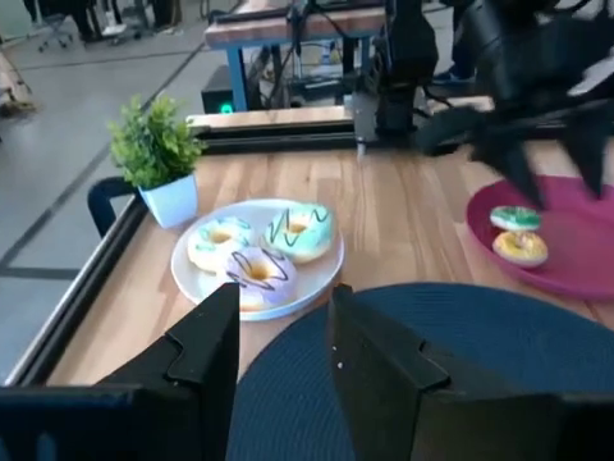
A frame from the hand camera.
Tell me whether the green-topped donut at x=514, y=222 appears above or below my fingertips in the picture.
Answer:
above
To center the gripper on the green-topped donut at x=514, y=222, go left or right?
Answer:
right
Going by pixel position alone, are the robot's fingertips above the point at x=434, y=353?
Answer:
yes
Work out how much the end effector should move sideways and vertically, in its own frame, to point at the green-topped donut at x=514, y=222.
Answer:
right: 27.4 cm, down: 8.5 cm
